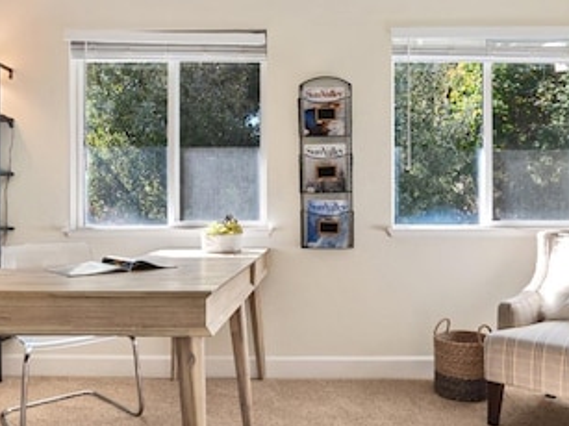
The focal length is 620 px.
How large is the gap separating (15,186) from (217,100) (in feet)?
4.19

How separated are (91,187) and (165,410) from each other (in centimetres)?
143

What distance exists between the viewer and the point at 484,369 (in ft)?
9.43

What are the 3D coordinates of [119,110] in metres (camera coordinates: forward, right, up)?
(3.75, -0.98, 0.62)

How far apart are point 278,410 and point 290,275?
810 millimetres

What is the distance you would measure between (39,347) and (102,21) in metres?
1.95

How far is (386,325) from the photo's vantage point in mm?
3557

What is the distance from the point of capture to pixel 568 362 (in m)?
2.50

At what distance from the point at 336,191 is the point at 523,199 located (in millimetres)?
1122

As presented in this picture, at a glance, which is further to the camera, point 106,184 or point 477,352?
point 106,184

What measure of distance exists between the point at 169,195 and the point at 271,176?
2.07 ft

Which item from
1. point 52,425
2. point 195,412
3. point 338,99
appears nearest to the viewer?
point 195,412

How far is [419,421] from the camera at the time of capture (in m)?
2.87

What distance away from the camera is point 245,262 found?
261 cm

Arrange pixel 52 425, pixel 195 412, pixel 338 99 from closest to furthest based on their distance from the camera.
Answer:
pixel 195 412 → pixel 52 425 → pixel 338 99

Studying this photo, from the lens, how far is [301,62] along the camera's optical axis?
3.54 m

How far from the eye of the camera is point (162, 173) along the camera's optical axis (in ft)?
12.3

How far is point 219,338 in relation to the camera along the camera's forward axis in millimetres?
3649

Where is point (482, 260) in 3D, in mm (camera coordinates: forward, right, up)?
(3518, 1150, -270)

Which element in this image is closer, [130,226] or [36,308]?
[36,308]

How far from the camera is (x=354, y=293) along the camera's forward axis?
11.7ft

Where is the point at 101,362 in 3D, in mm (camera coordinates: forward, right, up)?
(3683, -1050, -855)

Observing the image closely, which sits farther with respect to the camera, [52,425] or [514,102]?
[514,102]
